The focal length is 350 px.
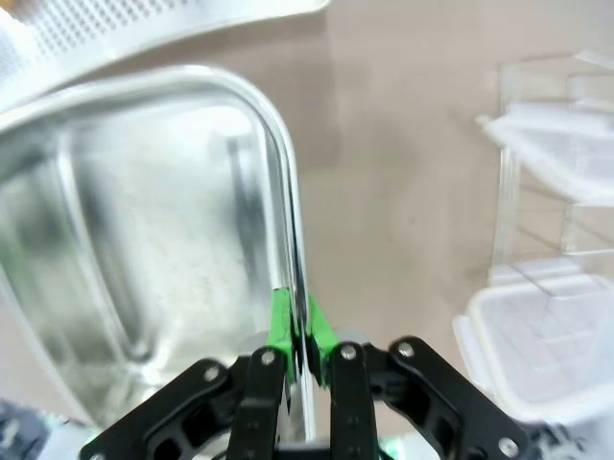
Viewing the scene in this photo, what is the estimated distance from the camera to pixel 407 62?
0.876ft

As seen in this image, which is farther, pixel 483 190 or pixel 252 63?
pixel 483 190

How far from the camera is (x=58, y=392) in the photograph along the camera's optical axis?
0.370 meters

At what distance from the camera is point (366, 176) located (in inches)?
11.53

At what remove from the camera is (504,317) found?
12.85 inches

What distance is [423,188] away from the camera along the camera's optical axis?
0.295 metres

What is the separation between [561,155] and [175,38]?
1.279ft

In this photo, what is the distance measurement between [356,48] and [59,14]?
12.57 inches

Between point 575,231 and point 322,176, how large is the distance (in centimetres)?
28.3

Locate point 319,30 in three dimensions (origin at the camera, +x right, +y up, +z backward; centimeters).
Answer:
(0.8, 17.5, -26.0)

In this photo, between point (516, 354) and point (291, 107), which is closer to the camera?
point (291, 107)

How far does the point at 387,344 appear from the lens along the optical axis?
0.334 meters

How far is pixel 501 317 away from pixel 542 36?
0.982 feet

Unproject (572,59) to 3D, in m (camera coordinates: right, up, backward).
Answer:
(0.277, 0.187, -0.259)

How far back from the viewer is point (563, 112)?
0.274 metres

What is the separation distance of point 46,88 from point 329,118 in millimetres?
300

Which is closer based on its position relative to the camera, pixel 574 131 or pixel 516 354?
pixel 574 131

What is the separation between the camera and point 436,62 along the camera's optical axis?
0.266 metres

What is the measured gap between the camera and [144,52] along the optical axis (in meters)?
0.262

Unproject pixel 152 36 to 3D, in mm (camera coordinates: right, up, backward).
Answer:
(-145, 182, -259)

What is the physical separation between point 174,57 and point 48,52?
0.165 meters
